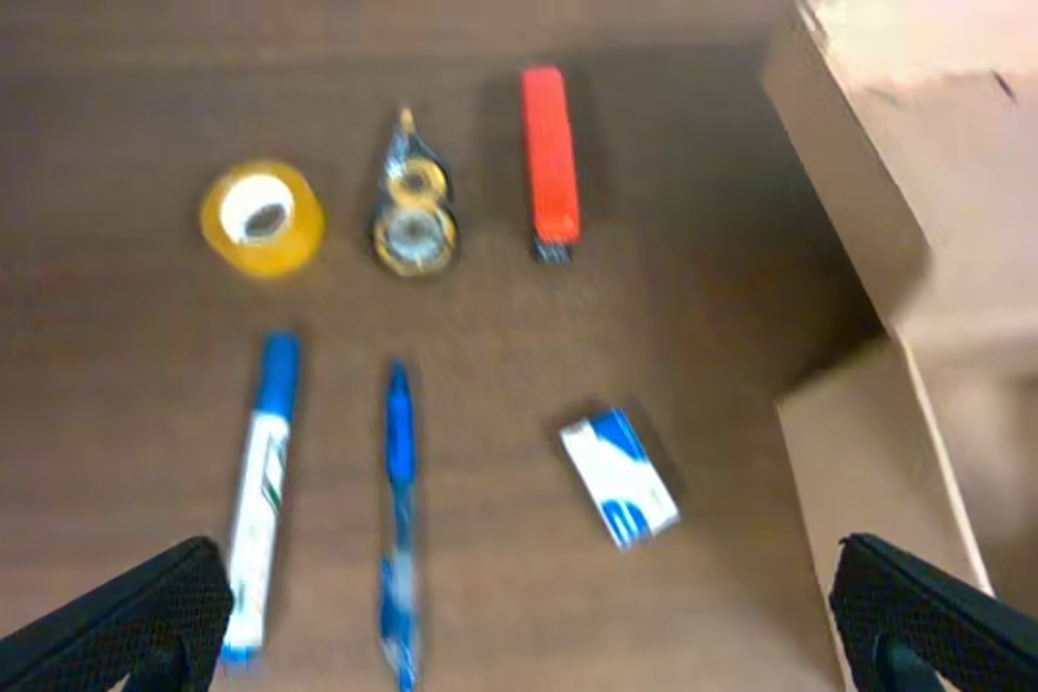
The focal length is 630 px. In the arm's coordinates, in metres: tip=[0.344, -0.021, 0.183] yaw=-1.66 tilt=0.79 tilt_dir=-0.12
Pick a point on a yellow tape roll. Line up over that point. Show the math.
Yellow tape roll: at (262, 218)
Spot straight below the gripper: (521, 563)
Error right in the picture ≈ -0.134 m
Error up in the picture ≈ 0.167 m
Picture right, in the arm's axes = (cos(yaw), sin(yaw)) = (cos(-1.66), sin(-1.66)) = (-0.089, -0.996)
Picture up, in the arm's axes = (-sin(yaw), cos(yaw)) = (0.996, -0.089)
Move = error right × picture right + error up × picture up = -0.134 × (-0.089, -0.996) + 0.167 × (0.996, -0.089) = (0.178, 0.119) m
New position = tip + move = (0.344, -0.021) + (0.178, 0.119) = (0.522, 0.098) m
Length of the move = √(0.178² + 0.119²) = 0.214 m
Lined up before moving (within 0.02 m)? 0.214 ≥ 0.02, so no
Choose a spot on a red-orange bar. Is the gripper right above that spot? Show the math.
Red-orange bar: at (548, 131)
Spot straight below the gripper: (521, 563)
Error right in the picture ≈ 0.011 m
Error up in the picture ≈ 0.203 m
Picture right, in the arm's axes = (cos(yaw), sin(yaw)) = (cos(-1.66), sin(-1.66)) = (-0.089, -0.996)
Picture up, in the arm's axes = (-sin(yaw), cos(yaw)) = (0.996, -0.089)
Move = error right × picture right + error up × picture up = 0.011 × (-0.089, -0.996) + 0.203 × (0.996, -0.089) = (0.201, -0.029) m
New position = tip + move = (0.344, -0.021) + (0.201, -0.029) = (0.545, -0.050) m
Length of the move = √(0.201² + (-0.029)²) = 0.203 m
Lined up (within 0.02 m)? 0.203 ≥ 0.02, so no
